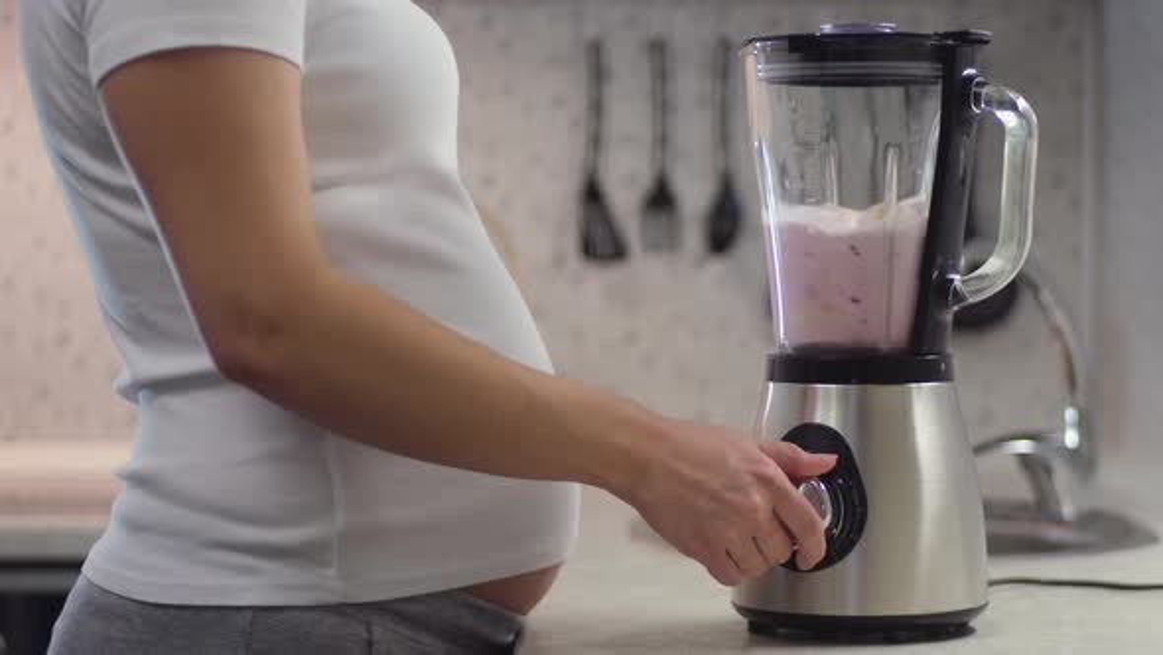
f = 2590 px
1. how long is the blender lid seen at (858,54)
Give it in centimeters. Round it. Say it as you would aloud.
Seventeen centimetres
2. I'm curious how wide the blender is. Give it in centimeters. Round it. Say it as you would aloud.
Sixteen centimetres
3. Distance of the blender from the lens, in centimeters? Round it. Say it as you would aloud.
One hundred seventy-eight centimetres
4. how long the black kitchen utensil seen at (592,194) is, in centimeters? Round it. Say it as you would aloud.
Twenty-eight centimetres
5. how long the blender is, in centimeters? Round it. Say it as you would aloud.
Forty-one centimetres
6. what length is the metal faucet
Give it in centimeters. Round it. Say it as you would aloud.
Twenty-eight centimetres
